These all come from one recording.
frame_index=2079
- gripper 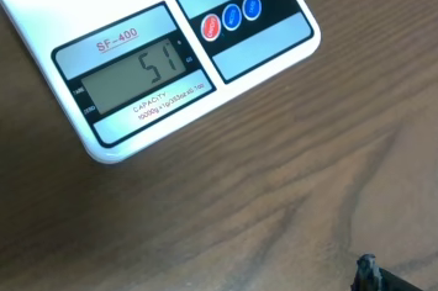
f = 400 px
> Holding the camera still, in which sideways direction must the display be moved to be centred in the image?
right
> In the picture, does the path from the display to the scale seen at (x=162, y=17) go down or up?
up
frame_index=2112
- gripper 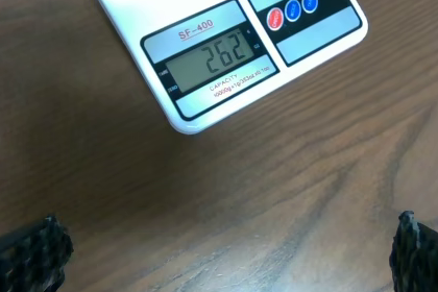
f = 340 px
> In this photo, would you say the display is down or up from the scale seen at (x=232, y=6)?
down
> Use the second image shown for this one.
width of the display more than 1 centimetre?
yep
